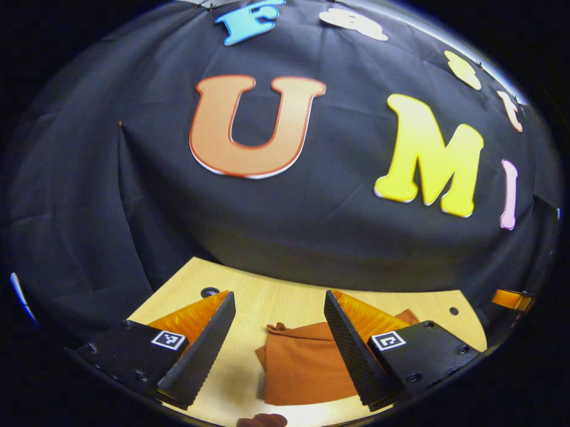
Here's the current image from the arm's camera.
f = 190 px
(1) What depth does the camera see pixel x=184, y=197 at (centimeters)? Round it. Say it as you would aloud.
Solution: Forty-five centimetres
(2) How far would I have to move to get from the wooden table at x=287, y=299 to pixel x=202, y=127 in a straight line (centimeters)? Round it. Say it as you would aloud.
Solution: Fifty-six centimetres
(3) What's the camera depth reading for pixel x=169, y=325 (centimeters)? Round it. Say it as you would aloud.
Solution: Seven centimetres
(4) Let me know the depth of the wooden table at x=287, y=299. Measure in centimeters. Round it. Say it as you would aloud.
Solution: Forty-nine centimetres
(5) How far is pixel x=184, y=197 from pixel x=188, y=312 (centimeters)? Round it. Say it as you would aloud.
Solution: Forty-three centimetres
